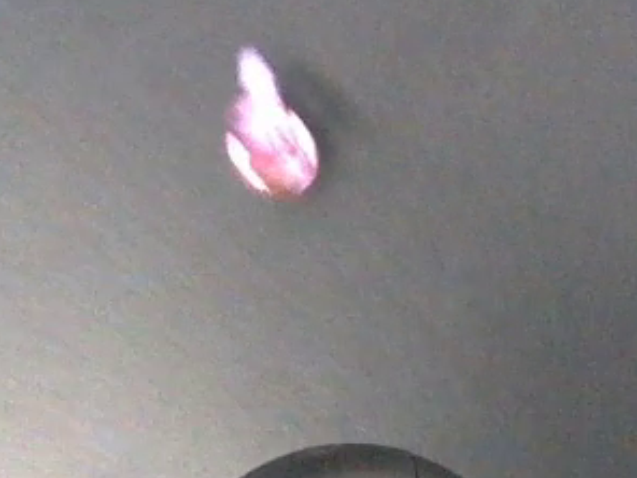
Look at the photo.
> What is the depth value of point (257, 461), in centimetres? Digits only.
19.2
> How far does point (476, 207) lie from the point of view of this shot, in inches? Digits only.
7.9
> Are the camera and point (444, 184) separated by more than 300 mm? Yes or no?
No
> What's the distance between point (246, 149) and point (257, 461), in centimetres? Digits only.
6.4
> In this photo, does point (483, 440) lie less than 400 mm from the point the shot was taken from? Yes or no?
Yes
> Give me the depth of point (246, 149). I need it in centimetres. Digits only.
19.1
